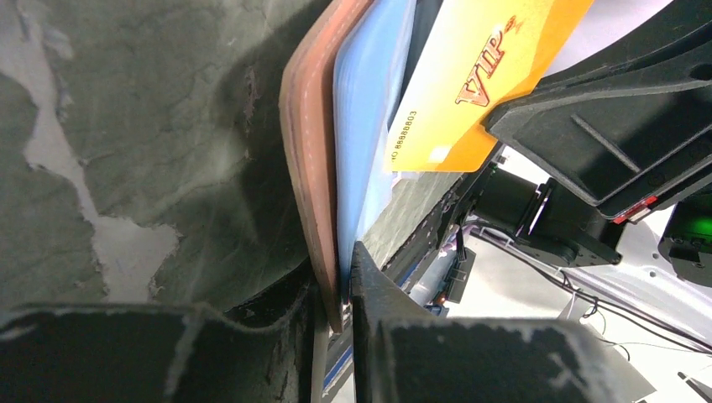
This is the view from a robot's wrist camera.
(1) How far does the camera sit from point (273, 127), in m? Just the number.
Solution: 0.089
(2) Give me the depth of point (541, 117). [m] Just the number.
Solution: 0.147
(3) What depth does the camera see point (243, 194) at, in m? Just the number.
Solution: 0.091
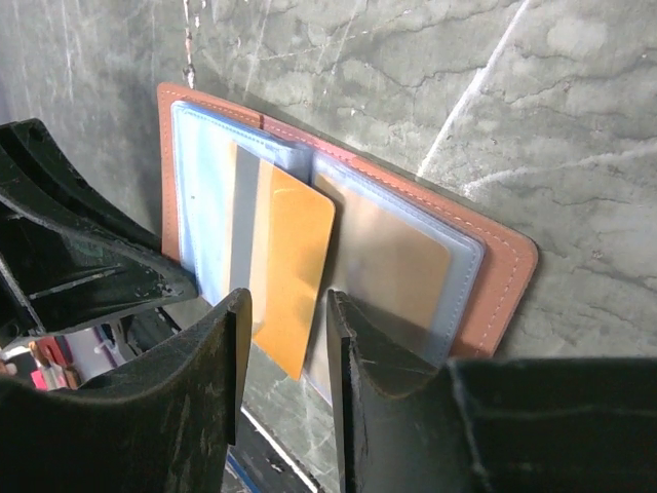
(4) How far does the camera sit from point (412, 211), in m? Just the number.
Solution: 0.125
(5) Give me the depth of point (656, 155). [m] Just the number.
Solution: 0.082
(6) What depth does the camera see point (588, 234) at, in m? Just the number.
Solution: 0.095
